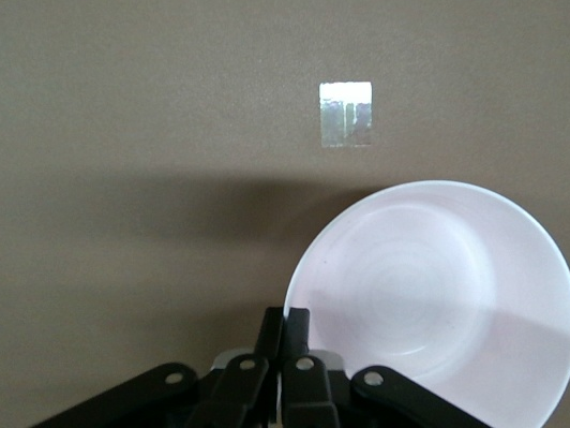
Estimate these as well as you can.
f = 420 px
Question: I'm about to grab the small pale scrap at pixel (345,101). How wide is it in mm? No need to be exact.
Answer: 24 millimeters

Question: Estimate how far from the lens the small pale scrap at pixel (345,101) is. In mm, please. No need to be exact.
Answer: 195 millimeters

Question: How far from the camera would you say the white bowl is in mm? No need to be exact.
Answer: 200 millimeters

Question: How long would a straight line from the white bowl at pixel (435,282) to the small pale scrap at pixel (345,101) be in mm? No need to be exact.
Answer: 97 millimeters

